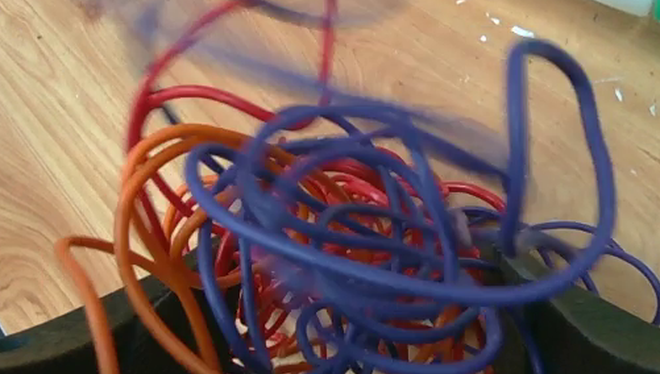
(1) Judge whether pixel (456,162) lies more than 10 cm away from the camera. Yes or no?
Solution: yes
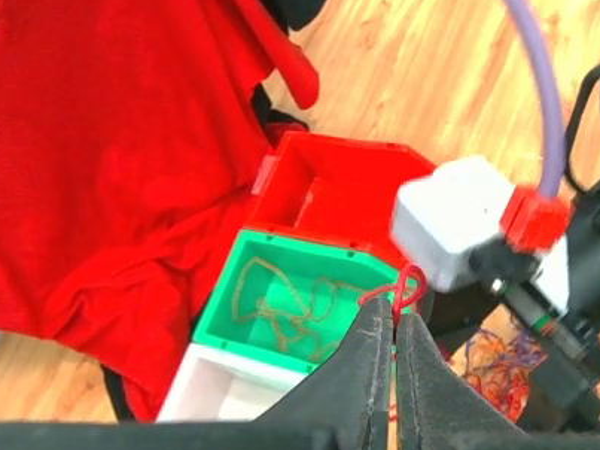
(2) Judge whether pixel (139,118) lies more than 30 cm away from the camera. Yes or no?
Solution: yes
